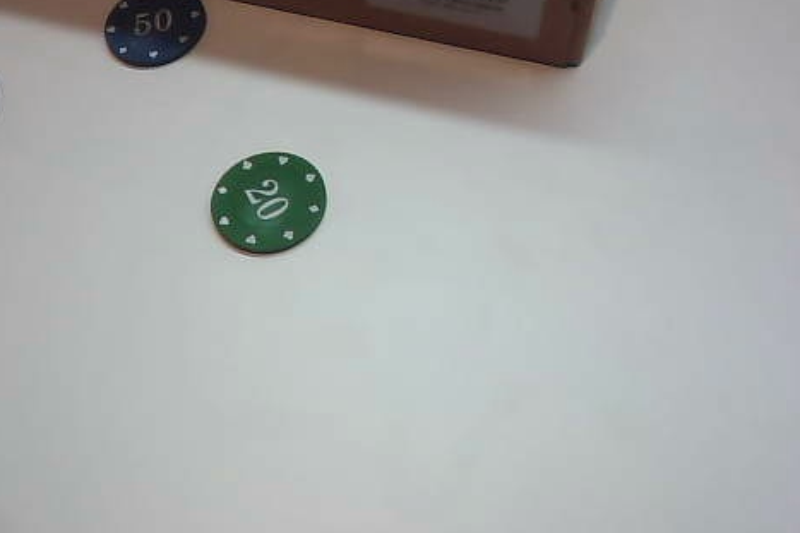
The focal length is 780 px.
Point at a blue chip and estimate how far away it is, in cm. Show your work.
Location: (158, 24)
Edges: (107, 26), (204, 26)
Size in the image = 204 − 107 = 97 px
Actual size ≈ 3.8 cm
Depth = focal length × actual size / size in the image = 780 × 3.8 / 97 = 30.6 cm
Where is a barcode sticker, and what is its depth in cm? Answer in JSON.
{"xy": [504, 4], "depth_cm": 25.1}
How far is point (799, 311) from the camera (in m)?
0.222
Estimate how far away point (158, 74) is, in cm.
28.8
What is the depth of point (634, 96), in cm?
25.6
